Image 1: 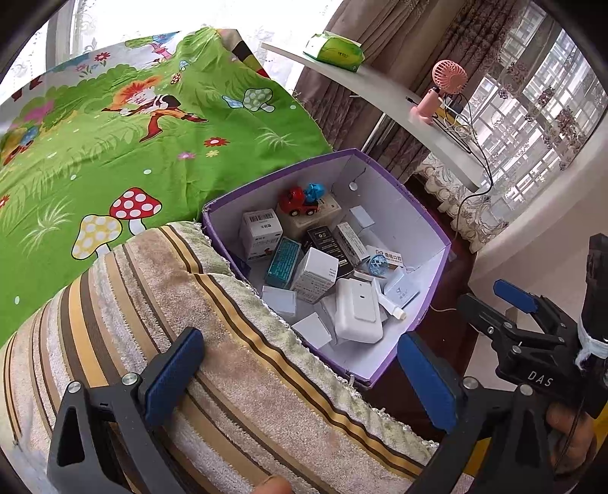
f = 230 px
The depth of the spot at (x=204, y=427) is 2.9 inches.
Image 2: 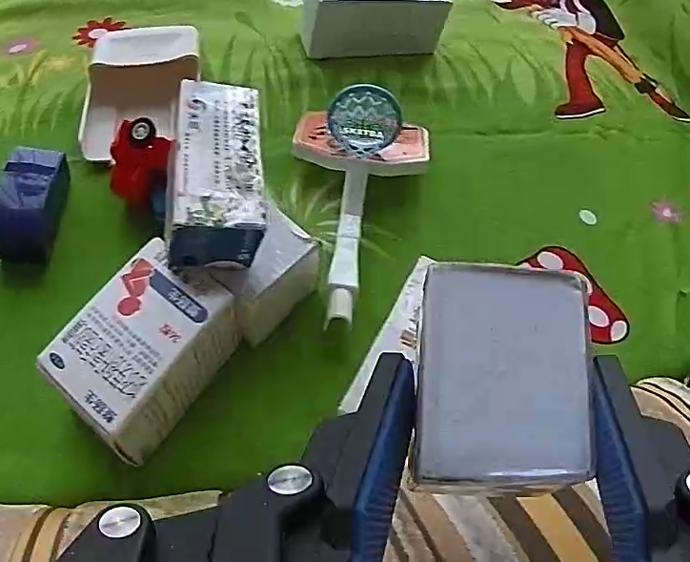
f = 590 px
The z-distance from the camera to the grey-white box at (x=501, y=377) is 4.1 inches.
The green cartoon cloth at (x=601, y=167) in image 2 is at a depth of 12.4 inches.
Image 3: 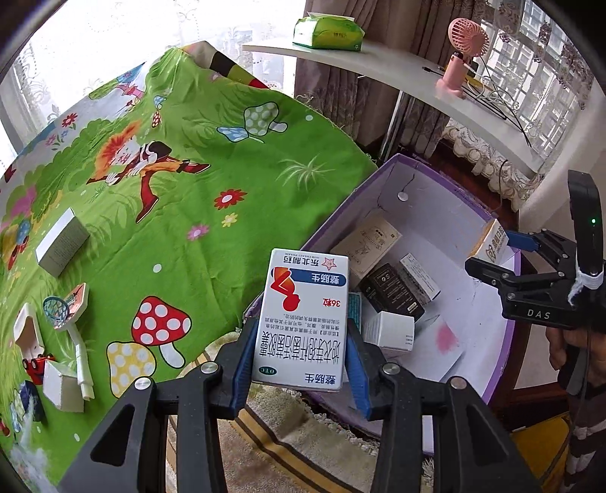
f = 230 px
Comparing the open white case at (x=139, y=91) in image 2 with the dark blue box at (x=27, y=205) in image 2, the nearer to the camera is the dark blue box.
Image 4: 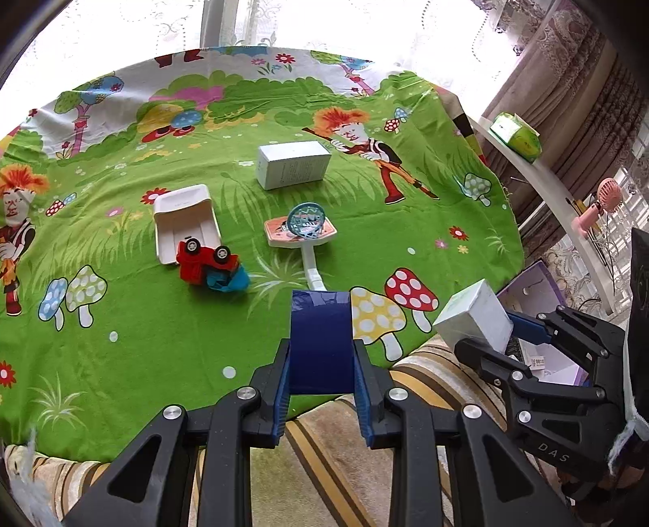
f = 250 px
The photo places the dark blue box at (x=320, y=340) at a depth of 4.2 inches.
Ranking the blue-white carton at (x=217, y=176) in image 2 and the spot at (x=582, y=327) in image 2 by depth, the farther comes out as the blue-white carton at (x=217, y=176) in image 2.
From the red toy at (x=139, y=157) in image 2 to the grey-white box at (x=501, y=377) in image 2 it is 7.7 inches.
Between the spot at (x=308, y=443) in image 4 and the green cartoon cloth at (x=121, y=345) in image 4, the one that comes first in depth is the spot at (x=308, y=443) in image 4.
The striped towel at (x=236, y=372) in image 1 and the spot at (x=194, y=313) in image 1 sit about 1.5 inches from each other.
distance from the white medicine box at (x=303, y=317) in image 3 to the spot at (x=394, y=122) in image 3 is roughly 29.8 inches
